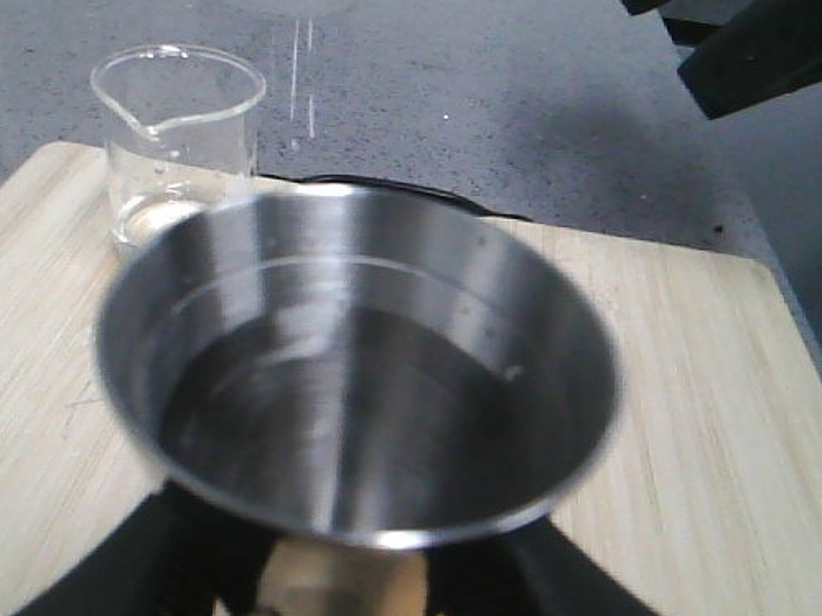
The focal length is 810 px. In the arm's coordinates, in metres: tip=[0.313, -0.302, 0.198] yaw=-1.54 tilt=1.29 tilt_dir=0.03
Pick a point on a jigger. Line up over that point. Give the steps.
Jigger: pixel (373, 384)
Going straight down, the gripper lands at: (335, 504)
Error right in the picture ≈ 0.004 m
Error up in the picture ≈ 0.003 m
Picture right, in the arm's axes = (cos(yaw), sin(yaw)) = (cos(-1.54), sin(-1.54)) = (0.031, -1.000)
Picture up, in the arm's axes = (-sin(yaw), cos(yaw)) = (1.000, 0.031)
Move = error right * picture right + error up * picture up = 0.004 * (0.031, -1.000) + 0.003 * (1.000, 0.031) = (0.003, -0.004) m
Target = tip + move = (0.313, -0.302) + (0.003, -0.004) = (0.316, -0.306) m
Distance to move = sqrt(0.003^2 + (-0.004)^2) = 0.005 m
Lined up already (within 0.02 m)? 0.005 < 0.02, so yes
